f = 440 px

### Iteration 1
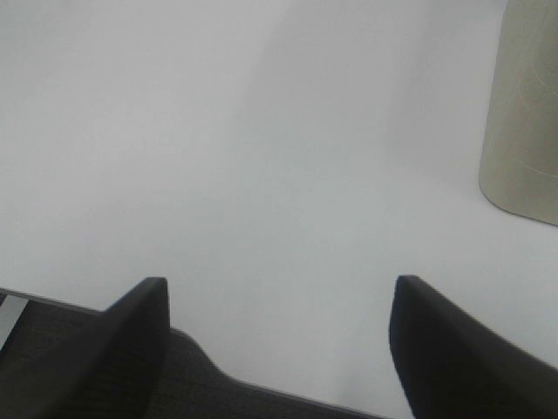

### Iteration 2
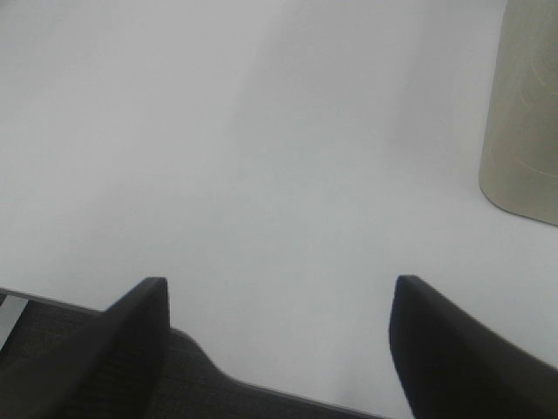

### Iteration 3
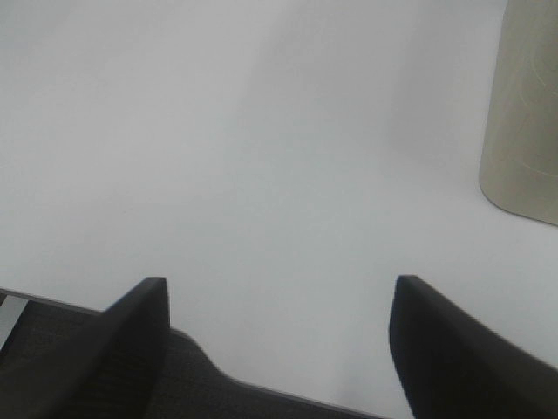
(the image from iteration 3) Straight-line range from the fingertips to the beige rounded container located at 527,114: 9.9 inches.
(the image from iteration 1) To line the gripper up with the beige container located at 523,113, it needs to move 6.6 inches to the right.
